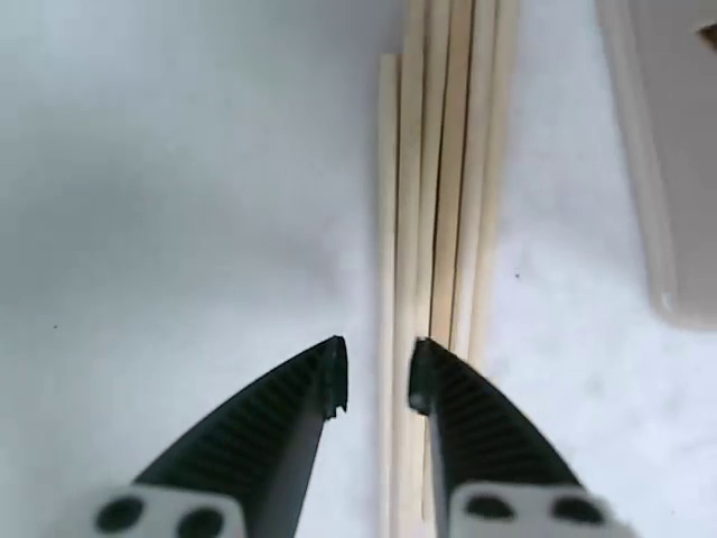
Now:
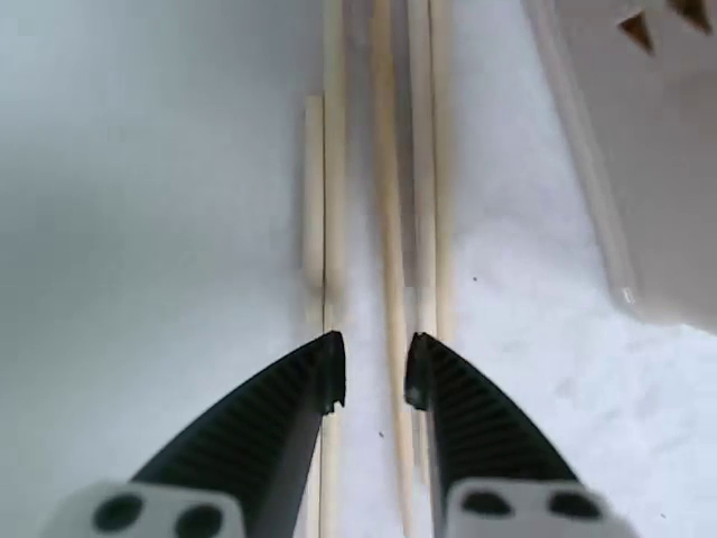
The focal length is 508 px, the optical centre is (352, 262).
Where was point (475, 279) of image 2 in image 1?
[517, 276]
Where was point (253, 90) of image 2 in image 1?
[315, 69]
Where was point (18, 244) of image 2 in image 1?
[76, 208]
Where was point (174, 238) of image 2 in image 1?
[227, 211]
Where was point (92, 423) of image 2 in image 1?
[137, 384]
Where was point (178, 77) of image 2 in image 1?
[242, 52]
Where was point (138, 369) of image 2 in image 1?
[184, 336]
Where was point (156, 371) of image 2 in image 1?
[201, 339]
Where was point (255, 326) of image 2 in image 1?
[299, 303]
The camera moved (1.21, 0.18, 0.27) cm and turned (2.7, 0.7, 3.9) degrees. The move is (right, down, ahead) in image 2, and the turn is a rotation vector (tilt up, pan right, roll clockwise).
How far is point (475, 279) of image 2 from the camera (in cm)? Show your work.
Match in image 1: (517, 276)
Lens distortion: small
Corrected for the turn = (517, 276) rotated by (-2.7, -0.7, -3.9) degrees = (512, 289)
Shift in x = 512 − 475 = 37 px
Pixels from centre = 512 − 352 = 160 px
Depth = (focal length × move right − pixels from centre × move ahead) / shift = (508 × 1.21 − 160 × 0.27) / 37 = (614.68 − 43.2) / 37 = 571.48 / 37 = 15.4 cm
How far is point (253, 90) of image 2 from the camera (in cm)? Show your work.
Match in image 1: (315, 69)
Lens distortion: small
Corrected for the turn = (315, 69) rotated by (-2.7, -0.7, -3.9) degrees = (297, 99)
Shift in x = 297 − 253 = 44 px
Pixels from centre = 297 − 352 = -55 px
Depth = (focal length × move right − pixels from centre × move ahead) / shift = (508 × 1.21 − (-55) × 0.27) / 44 = (614.68 − (-14.85)) / 44 = 629.53 / 44 = 14.3 cm
